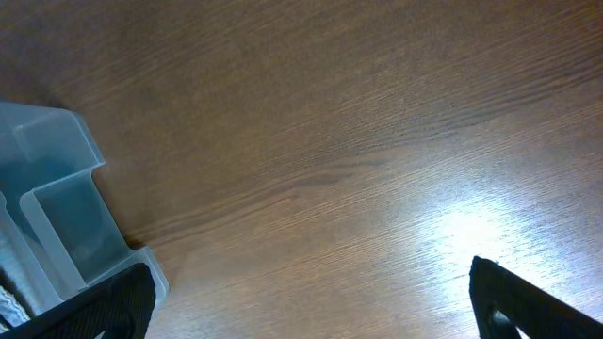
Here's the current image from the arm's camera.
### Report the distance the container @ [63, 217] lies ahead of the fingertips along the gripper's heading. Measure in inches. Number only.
6.4

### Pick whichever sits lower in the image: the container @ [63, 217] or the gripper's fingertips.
the gripper's fingertips

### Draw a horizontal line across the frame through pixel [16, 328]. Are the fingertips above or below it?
above

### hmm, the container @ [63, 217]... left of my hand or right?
left

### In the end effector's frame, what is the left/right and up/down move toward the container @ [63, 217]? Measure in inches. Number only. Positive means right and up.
-8.6, -3.4

